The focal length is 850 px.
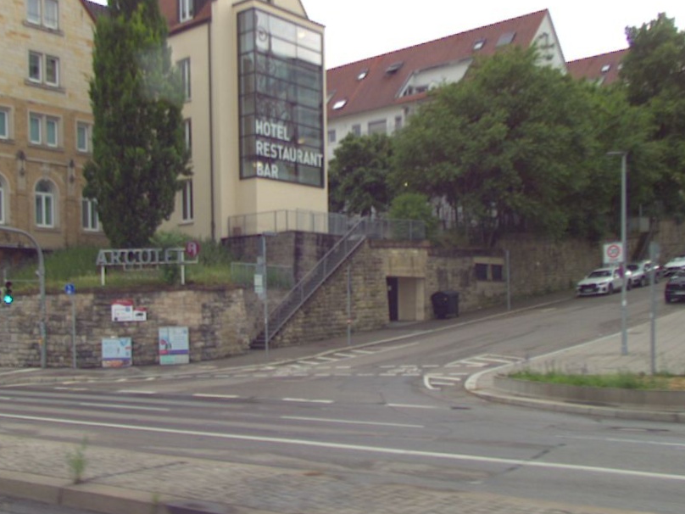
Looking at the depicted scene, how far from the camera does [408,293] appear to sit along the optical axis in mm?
46419

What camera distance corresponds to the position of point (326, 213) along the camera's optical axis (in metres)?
46.2

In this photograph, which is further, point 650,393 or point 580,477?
point 650,393

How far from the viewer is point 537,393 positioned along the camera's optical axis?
18.6m

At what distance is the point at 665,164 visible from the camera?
76.8 metres

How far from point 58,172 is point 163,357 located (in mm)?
15083

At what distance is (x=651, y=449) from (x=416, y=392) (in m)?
9.82

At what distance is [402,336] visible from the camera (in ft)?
127

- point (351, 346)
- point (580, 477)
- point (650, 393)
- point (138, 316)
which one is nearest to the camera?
point (580, 477)

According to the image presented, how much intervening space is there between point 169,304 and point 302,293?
789cm

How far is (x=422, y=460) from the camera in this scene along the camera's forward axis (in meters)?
10.2

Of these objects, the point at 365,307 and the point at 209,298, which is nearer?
the point at 209,298

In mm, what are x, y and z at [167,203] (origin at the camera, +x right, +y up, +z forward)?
(-7706, 2293, 36856)

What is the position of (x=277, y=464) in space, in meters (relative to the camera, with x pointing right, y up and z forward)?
(-0.75, -2.34, 9.68)

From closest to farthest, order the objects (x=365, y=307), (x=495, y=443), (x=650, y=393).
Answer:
(x=495, y=443) < (x=650, y=393) < (x=365, y=307)

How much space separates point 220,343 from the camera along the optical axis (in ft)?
107

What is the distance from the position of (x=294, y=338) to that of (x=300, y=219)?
9411 millimetres

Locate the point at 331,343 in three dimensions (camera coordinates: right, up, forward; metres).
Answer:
(-0.50, -3.66, 36.83)

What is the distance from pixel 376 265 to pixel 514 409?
2490 cm

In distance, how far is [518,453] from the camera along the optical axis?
1097cm

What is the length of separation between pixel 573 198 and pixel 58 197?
3542 centimetres

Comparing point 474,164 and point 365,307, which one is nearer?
point 365,307

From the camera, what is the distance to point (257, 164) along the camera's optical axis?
137 ft
